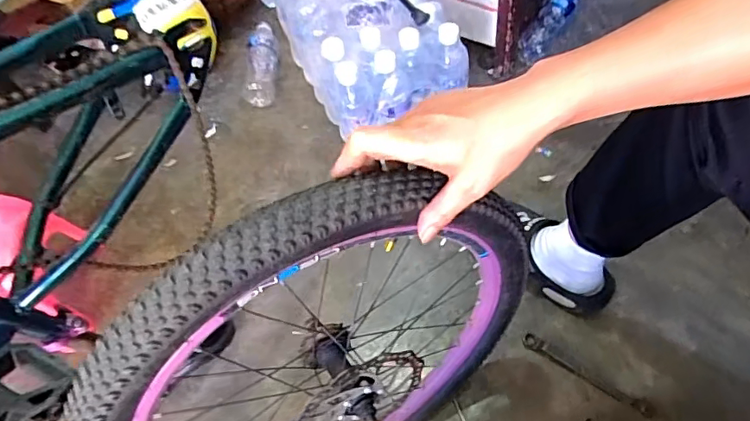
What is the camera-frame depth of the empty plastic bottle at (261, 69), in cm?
109.0
